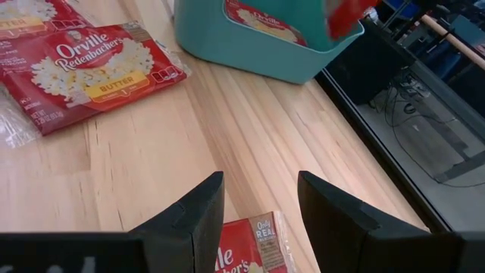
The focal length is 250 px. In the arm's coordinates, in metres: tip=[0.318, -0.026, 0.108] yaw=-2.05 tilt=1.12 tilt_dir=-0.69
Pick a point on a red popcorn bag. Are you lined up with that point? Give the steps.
Red popcorn bag: pixel (31, 17)
Going straight down, the gripper lands at: (193, 254)
Gap right in the image: about -0.202 m
Gap up in the image: about 0.198 m
Image right, in the arm's axes = (cos(yaw), sin(yaw)) = (cos(-2.05), sin(-2.05)) = (-0.461, -0.887)
Image up, in the arm's axes = (-sin(yaw), cos(yaw)) = (0.887, -0.461)
Move = gap right * image right + gap up * image up = -0.202 * (-0.461, -0.887) + 0.198 * (0.887, -0.461) = (0.269, 0.088) m
Target = tip + move = (0.318, -0.026) + (0.269, 0.088) = (0.587, 0.062) m
Distance to move = sqrt(0.269^2 + 0.088^2) = 0.283 m
Lined up (within 0.02 m)? 0.283 >= 0.02, so no
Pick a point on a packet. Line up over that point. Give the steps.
Packet: pixel (93, 68)
Going straight down, the gripper lands at: (193, 254)
Gap right in the image: about -0.129 m
Gap up in the image: about 0.155 m
Image right, in the arm's axes = (cos(yaw), sin(yaw)) = (cos(-2.05), sin(-2.05)) = (-0.461, -0.887)
Image up, in the arm's axes = (-sin(yaw), cos(yaw)) = (0.887, -0.461)
Move = gap right * image right + gap up * image up = -0.129 * (-0.461, -0.887) + 0.155 * (0.887, -0.461) = (0.197, 0.043) m
Target = tip + move = (0.318, -0.026) + (0.197, 0.043) = (0.515, 0.017) m
Distance to move = sqrt(0.197^2 + 0.043^2) = 0.202 m
Already lined up (within 0.02 m)? 0.202 >= 0.02, so no
